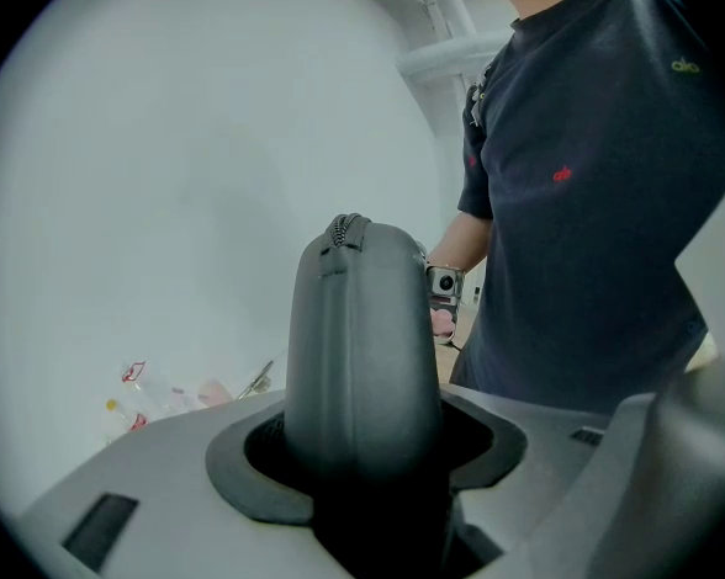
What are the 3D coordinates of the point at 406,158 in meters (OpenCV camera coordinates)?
(0.267, -0.824, 1.009)

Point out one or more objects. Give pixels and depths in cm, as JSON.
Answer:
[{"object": "case", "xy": [361, 351], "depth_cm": 6.5}]

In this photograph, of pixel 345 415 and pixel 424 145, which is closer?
pixel 345 415

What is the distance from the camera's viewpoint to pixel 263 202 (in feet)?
1.60

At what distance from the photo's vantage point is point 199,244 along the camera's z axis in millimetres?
379

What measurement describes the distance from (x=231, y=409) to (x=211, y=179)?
0.56 meters

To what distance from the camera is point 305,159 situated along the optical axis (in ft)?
1.83

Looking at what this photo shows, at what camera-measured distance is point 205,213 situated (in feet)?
1.23

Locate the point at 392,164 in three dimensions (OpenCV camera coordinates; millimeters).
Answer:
(164, -703, 924)

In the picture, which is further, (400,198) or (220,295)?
(400,198)

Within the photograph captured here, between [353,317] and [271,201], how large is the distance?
58.6 centimetres

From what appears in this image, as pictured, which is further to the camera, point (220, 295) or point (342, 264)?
point (220, 295)

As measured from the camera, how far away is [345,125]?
2.124ft

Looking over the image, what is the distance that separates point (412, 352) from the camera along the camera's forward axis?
0.07 m

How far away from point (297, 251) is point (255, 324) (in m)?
0.27

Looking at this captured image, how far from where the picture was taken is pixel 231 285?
0.46 metres

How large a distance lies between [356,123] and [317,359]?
999 millimetres

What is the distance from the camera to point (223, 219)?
416 mm
